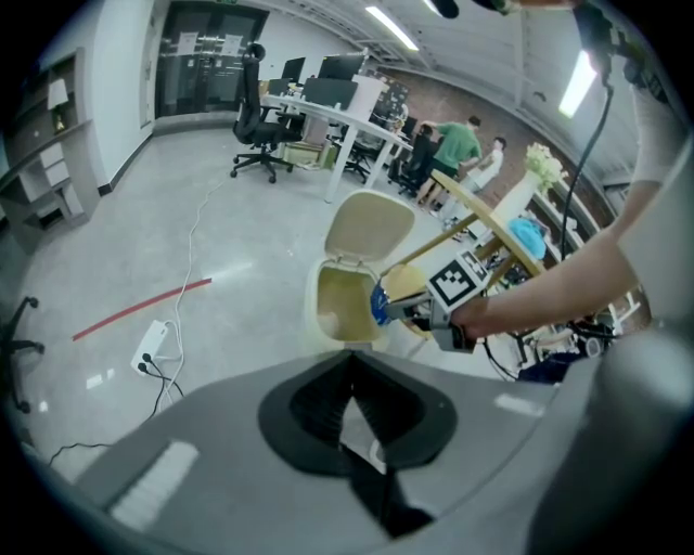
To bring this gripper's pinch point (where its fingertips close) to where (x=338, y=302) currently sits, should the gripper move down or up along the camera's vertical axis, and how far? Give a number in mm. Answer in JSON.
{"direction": "down", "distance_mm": 86}

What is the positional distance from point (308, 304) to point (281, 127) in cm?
150.1

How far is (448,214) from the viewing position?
8.065 feet

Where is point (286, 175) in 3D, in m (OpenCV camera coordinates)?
(-0.639, -1.010, 1.539)

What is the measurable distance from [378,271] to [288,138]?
1416 millimetres

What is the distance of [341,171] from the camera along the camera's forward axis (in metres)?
1.244

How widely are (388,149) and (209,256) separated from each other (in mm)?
1665

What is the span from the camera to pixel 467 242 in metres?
2.578

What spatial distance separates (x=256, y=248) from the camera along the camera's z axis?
33.82 inches

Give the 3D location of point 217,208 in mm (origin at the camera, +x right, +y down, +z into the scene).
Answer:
(-892, -424, 916)

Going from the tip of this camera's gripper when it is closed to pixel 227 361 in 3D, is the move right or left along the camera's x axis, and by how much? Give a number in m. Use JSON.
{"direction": "left", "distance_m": 0.465}

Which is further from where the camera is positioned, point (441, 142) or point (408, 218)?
point (441, 142)

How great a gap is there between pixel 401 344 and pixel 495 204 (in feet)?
11.469

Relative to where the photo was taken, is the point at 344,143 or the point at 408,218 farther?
the point at 344,143

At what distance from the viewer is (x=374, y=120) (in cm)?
113.6

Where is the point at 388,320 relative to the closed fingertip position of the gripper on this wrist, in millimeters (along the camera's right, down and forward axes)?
(84, 57, 237)

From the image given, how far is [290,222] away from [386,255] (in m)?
0.860

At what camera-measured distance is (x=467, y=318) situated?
210mm

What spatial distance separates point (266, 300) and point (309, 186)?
1.284 m

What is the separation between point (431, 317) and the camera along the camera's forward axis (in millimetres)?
245

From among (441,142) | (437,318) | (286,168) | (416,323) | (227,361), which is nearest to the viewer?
(437,318)

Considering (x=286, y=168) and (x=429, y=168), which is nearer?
(x=286, y=168)

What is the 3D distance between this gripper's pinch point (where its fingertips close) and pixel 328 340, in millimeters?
242

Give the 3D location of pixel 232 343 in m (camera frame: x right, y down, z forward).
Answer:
(-0.456, 0.291, 0.544)

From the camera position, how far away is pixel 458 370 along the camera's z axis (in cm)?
83.4

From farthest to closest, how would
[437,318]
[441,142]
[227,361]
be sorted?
1. [441,142]
2. [227,361]
3. [437,318]

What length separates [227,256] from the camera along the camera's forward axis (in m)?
0.755
